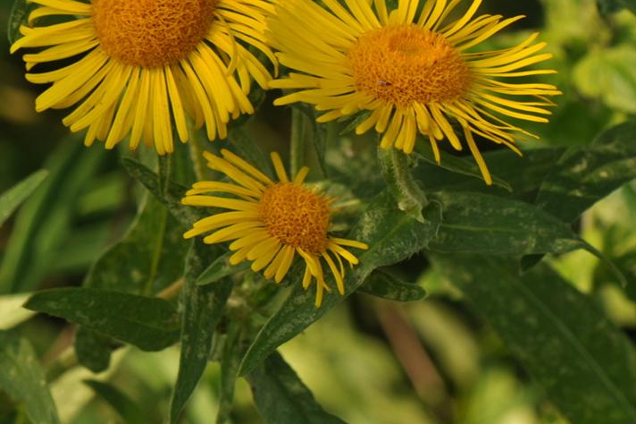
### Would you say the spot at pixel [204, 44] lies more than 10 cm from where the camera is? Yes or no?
yes

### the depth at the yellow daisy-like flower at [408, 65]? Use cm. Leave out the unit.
23.1

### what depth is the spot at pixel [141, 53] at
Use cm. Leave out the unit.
23.9

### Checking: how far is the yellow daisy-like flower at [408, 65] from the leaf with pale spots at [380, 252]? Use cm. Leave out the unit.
2.5

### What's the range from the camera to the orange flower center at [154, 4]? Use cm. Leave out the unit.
23.8

